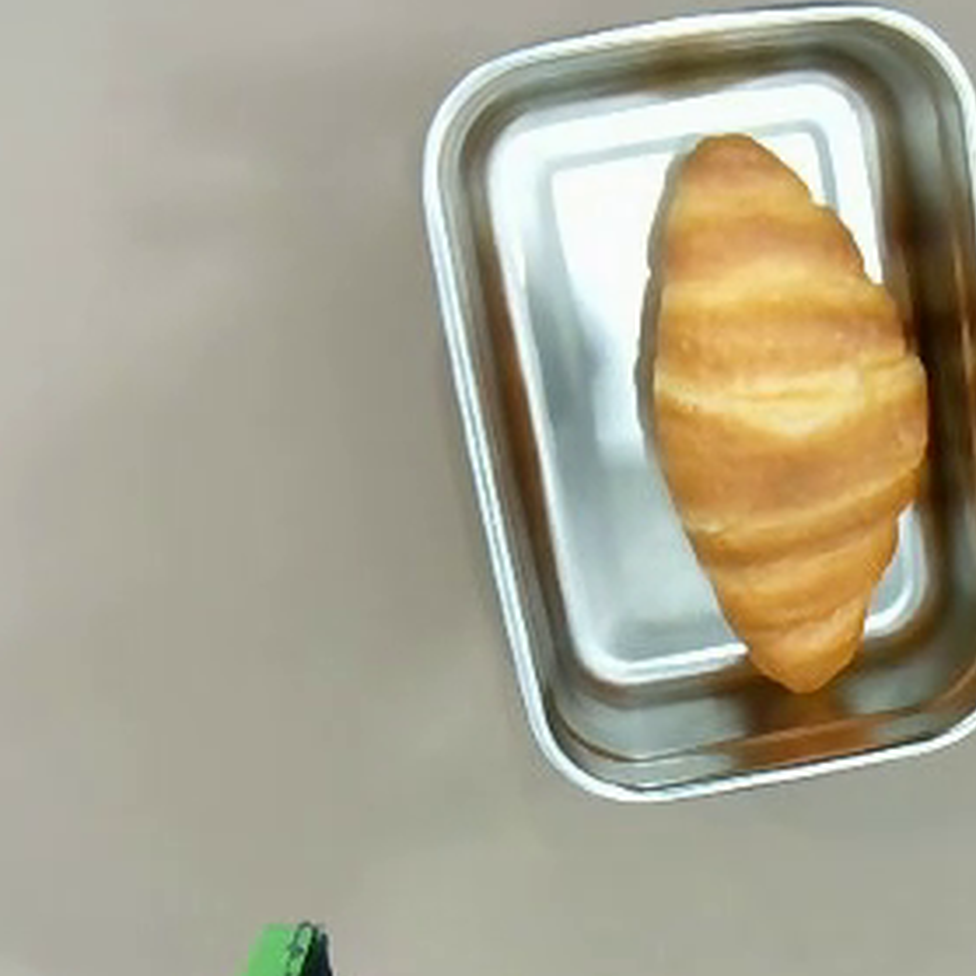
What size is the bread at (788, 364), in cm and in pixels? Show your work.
True span ≈ 13.6 cm
Opposite edges: (788, 169), (788, 687)
Apparent span = 687 - 169 = 518 px
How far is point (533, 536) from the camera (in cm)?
34.0
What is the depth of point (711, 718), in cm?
35.2
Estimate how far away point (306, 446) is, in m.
0.337
